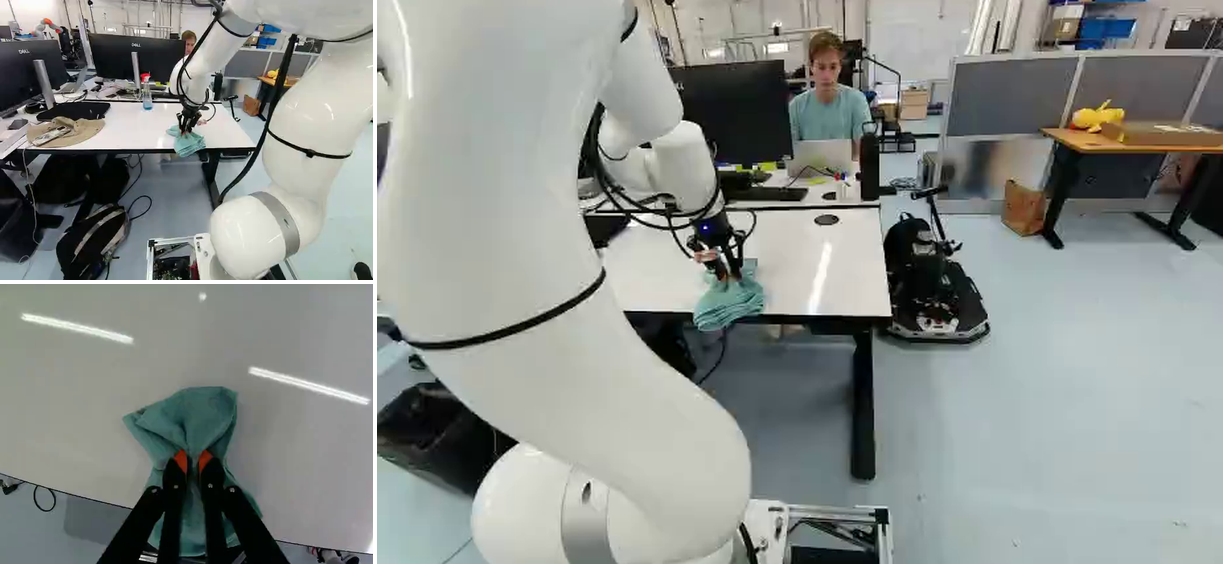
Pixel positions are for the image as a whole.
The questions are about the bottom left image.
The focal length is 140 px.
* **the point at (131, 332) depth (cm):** 20.8
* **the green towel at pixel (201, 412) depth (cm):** 16.2
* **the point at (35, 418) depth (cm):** 21.8
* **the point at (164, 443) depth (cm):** 17.9
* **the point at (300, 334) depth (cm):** 19.5
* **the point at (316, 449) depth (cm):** 19.6
